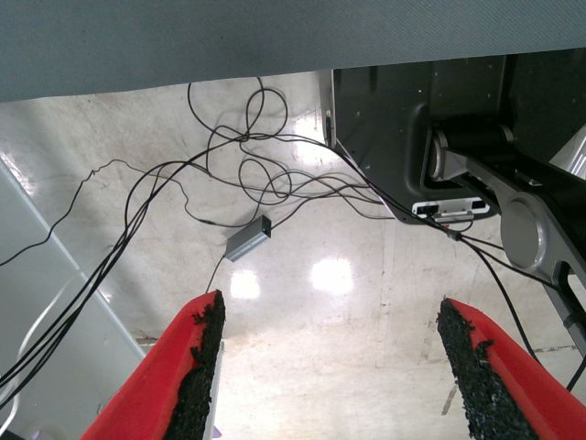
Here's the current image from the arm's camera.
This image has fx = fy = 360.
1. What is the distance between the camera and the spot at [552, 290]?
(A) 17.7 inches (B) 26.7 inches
A
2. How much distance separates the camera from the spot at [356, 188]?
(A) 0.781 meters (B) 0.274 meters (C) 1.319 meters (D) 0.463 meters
C
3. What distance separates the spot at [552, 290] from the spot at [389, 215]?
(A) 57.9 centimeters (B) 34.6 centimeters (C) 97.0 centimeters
C
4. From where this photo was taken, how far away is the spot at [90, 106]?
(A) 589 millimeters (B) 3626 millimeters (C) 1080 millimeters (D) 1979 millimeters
C
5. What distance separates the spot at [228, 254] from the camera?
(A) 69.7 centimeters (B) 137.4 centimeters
B
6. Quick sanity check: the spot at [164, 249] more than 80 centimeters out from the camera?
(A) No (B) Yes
B
